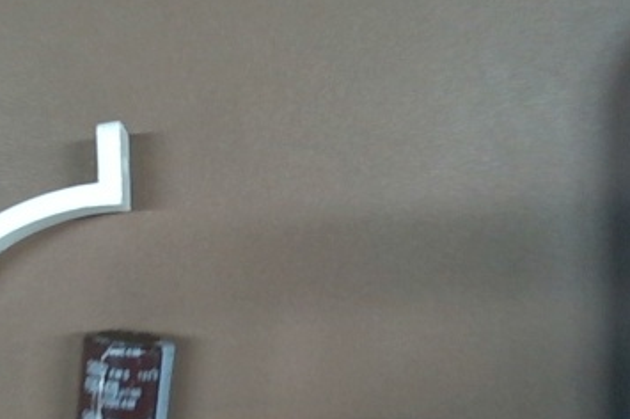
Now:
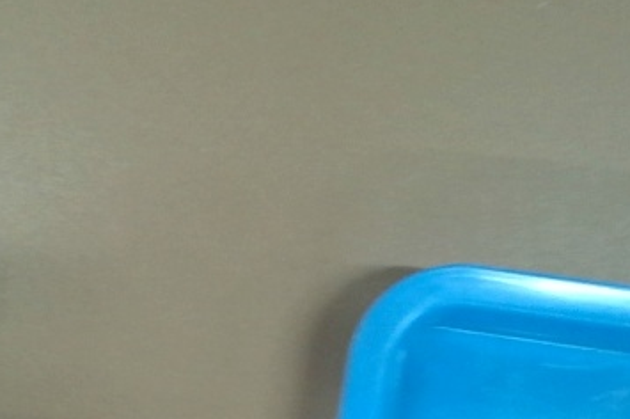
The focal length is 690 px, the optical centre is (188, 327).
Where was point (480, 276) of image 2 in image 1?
out of view
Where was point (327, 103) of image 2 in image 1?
out of view
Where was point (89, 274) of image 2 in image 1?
[343, 88]
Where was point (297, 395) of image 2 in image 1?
[609, 175]
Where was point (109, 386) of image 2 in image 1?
[390, 219]
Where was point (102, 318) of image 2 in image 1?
[368, 139]
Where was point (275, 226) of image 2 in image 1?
out of view
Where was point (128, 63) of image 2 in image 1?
out of view
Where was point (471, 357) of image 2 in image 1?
out of view
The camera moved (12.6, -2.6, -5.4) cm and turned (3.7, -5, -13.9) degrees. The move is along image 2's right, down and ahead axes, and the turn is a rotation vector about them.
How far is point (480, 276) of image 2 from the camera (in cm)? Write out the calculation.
Match in image 1: out of view, so can't triangulate
Depth by eye ≈ 23.1 cm
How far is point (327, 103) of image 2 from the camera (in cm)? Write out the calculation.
Match in image 1: out of view, so can't triangulate
Depth by eye ≈ 26.1 cm
